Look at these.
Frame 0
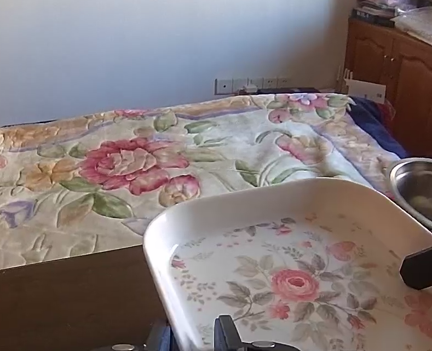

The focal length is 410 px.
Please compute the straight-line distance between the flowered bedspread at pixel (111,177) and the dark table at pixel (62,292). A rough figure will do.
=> Around 26 inches, point to point.
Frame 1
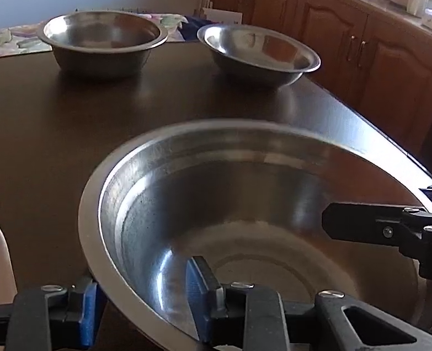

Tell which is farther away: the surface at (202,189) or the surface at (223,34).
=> That would be the surface at (223,34).
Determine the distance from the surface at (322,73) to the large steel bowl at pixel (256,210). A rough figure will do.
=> ~60 inches
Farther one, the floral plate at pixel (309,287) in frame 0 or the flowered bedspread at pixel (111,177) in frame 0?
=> The flowered bedspread, I'd say.
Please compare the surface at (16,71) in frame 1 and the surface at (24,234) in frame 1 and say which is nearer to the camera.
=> Looks like the surface at (24,234) in frame 1.
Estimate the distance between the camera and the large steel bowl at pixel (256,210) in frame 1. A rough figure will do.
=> About 9 inches from the camera.
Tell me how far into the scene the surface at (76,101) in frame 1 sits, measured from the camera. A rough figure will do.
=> The camera is 13 inches from the surface at (76,101) in frame 1.
